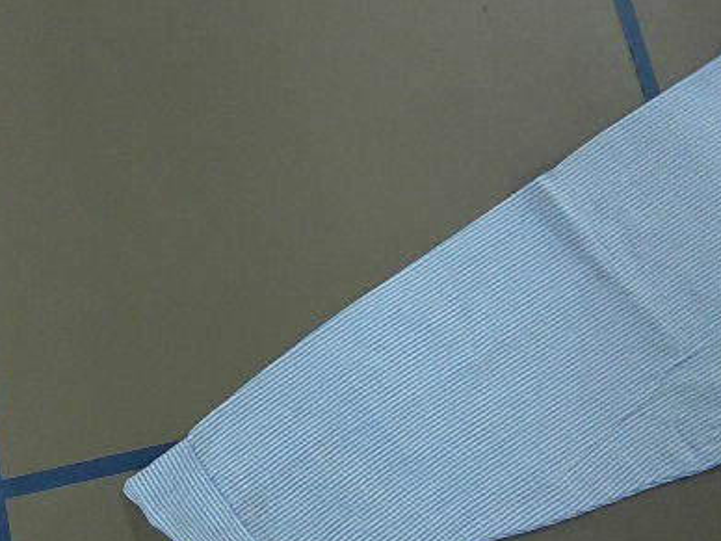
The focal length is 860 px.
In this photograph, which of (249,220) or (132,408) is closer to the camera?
(132,408)

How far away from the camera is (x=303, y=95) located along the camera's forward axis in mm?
494

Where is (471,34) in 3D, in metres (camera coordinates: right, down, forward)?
(0.063, -0.135, 0.515)

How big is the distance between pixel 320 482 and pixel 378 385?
0.059 m

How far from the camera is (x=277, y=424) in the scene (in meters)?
0.444

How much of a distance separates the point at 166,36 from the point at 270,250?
0.138 m

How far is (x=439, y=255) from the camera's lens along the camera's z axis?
47.9cm

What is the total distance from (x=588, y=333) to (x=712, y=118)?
0.147 m

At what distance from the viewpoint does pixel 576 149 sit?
50.4 centimetres

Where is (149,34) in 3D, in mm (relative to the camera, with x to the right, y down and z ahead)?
(-120, -134, 493)

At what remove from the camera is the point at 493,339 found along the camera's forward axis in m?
0.471

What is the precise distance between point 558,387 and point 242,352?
0.169m

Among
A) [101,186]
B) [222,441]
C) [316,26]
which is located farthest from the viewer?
[316,26]

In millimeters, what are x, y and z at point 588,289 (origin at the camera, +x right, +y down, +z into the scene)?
(123, 11, 484)

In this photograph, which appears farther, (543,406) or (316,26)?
(316,26)

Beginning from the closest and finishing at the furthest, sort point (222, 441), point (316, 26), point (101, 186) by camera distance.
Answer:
1. point (222, 441)
2. point (101, 186)
3. point (316, 26)

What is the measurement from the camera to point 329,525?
43.4 centimetres

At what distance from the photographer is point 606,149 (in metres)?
0.505

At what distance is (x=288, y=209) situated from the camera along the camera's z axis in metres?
0.476

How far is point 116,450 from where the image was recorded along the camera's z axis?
0.434 metres

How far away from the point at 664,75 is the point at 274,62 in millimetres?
224

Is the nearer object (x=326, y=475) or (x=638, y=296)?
(x=326, y=475)

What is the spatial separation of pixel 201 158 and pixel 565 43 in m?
0.220
